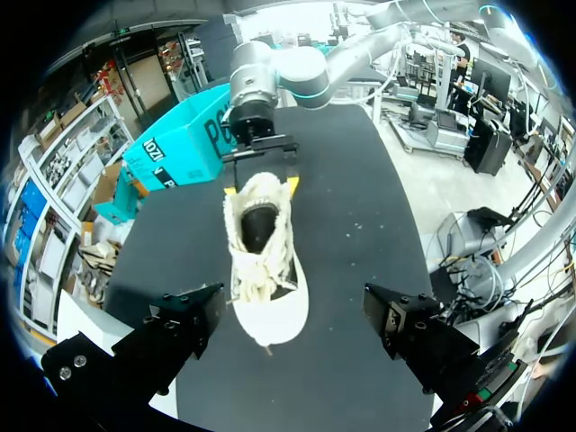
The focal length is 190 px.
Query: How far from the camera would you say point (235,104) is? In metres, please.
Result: 0.295
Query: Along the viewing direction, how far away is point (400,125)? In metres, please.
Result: 1.667
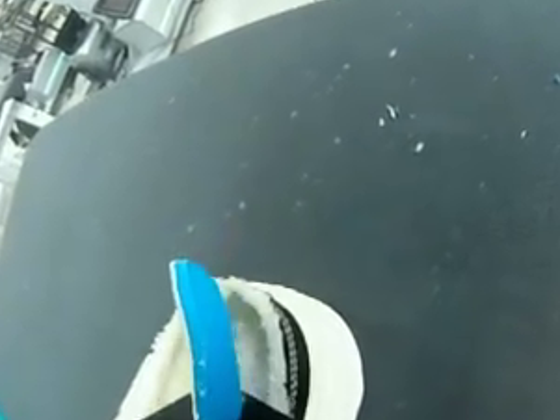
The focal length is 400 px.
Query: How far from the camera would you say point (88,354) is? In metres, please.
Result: 0.261
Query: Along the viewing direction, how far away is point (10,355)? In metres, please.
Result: 0.355
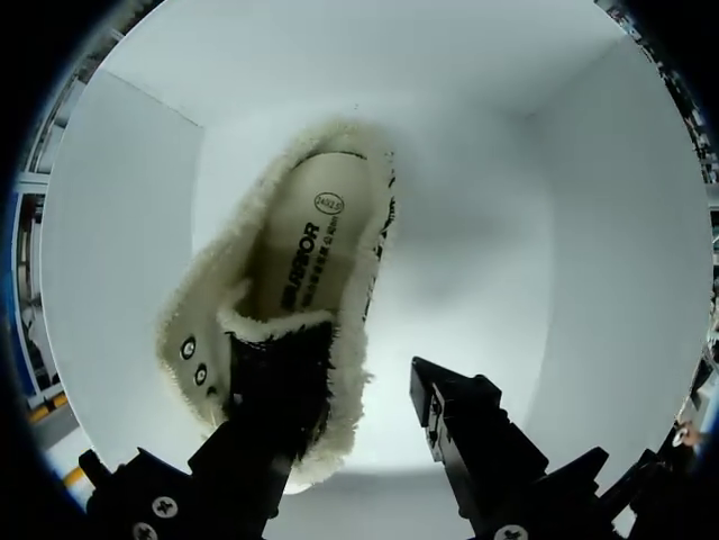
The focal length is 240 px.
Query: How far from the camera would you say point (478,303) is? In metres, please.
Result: 0.151
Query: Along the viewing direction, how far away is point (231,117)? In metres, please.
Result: 0.140
